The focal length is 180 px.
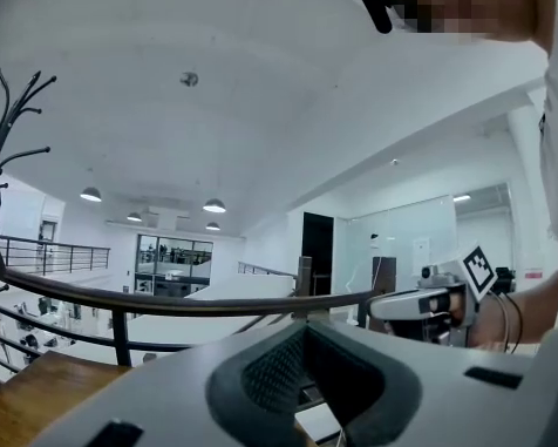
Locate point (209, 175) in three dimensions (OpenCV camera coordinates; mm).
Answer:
(-2033, -1400, 4990)

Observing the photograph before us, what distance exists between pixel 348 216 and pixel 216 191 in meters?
4.431

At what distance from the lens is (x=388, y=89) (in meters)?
1.243

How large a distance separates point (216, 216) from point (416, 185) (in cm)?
629.8

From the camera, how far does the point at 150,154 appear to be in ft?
12.754

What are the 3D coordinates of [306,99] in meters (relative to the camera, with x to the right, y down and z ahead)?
(0.389, -1.990, 2.496)

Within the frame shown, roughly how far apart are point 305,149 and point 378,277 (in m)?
2.180

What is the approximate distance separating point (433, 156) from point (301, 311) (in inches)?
135.83

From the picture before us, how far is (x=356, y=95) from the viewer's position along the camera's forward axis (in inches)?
65.41

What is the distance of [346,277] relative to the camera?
4.106 m

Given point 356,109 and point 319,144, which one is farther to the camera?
point 319,144

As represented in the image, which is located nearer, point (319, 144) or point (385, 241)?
point (319, 144)

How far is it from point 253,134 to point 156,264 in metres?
6.132

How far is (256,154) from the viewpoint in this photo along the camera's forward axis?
4.032 m

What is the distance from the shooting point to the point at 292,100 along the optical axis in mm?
2548

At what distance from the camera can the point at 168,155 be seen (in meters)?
4.008

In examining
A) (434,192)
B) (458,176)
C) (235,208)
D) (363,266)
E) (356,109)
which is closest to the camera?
(356,109)

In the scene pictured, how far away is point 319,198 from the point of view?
4.161 m

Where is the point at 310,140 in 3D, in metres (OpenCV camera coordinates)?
(0.451, -1.283, 2.556)

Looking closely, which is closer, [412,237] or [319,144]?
[319,144]

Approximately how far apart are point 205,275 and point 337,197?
5.718 metres

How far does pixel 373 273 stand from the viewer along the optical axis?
1295 millimetres

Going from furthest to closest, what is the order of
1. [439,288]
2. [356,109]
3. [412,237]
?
[412,237]
[356,109]
[439,288]
